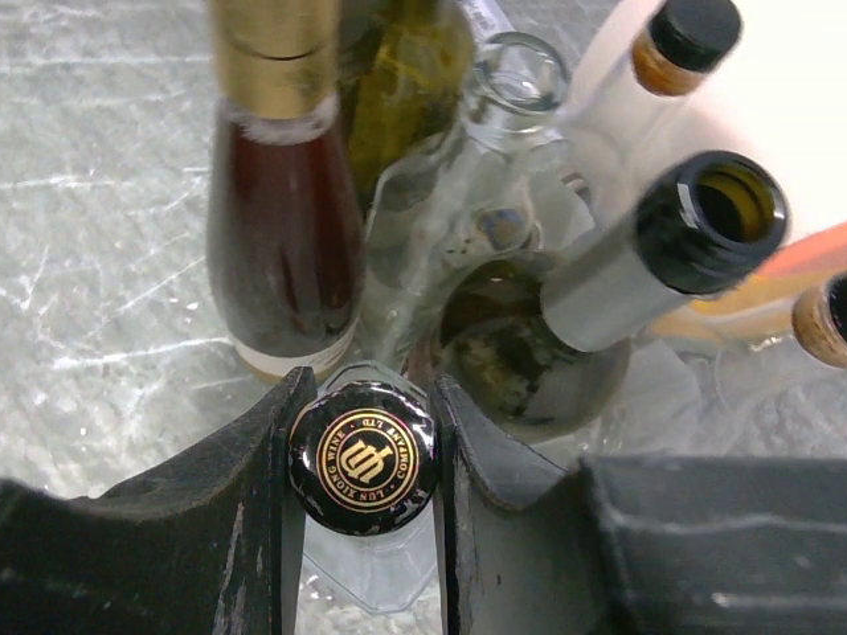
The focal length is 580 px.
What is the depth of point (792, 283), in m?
0.26
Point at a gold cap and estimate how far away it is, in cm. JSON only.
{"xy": [273, 33], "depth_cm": 11.9}
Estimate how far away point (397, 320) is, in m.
0.28
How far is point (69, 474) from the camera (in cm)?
34.5
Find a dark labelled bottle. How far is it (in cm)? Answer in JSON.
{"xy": [530, 338], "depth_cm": 19.4}
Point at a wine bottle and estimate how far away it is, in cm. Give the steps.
Position in the image: (283, 214)
Opposite edges: (211, 190), (354, 190)
Apparent size = 354 - 211 = 143 px
Real size: about 4.7 cm
Distance from the camera = focal length * real size / apparent size = 580 * 4.7 / 143 = 19.1 cm
